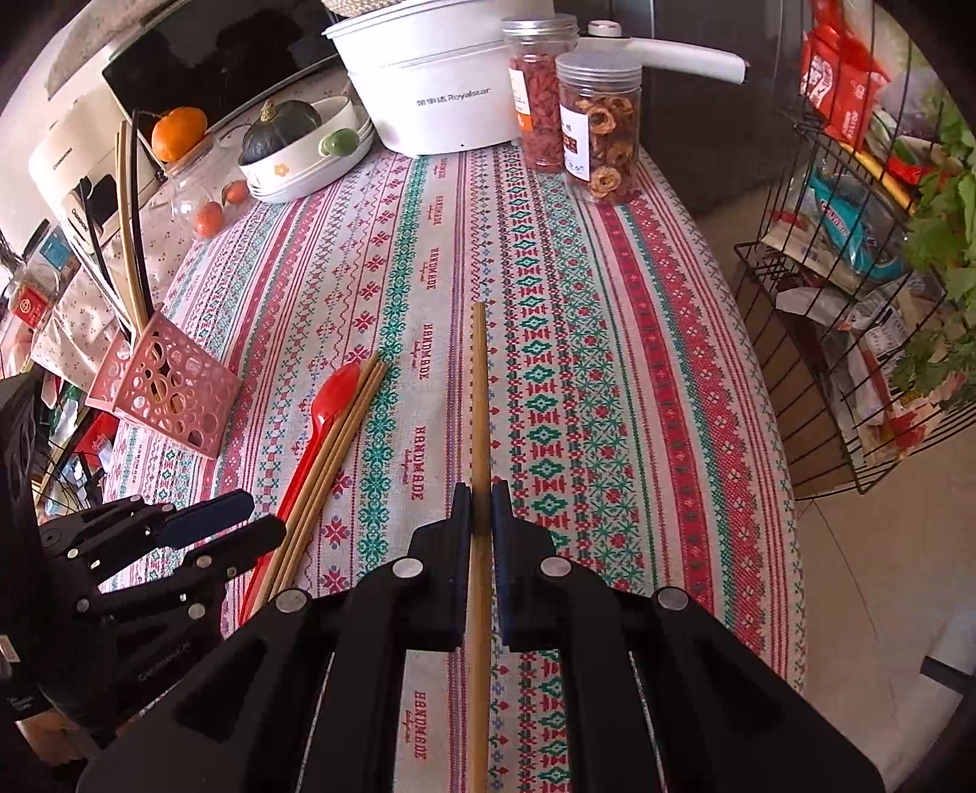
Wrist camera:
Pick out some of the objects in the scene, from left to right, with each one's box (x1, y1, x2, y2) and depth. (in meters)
- clear plastic jar: [163, 135, 254, 239], 0.337 m
- orange fruit: [195, 201, 224, 239], 0.358 m
- dark green pumpkin: [239, 99, 321, 165], 0.278 m
- white bowl: [239, 96, 357, 191], 0.296 m
- red plastic spoon: [239, 362, 361, 625], 0.217 m
- white bowl: [252, 121, 376, 204], 0.322 m
- clear plastic jar: [556, 49, 642, 203], 0.171 m

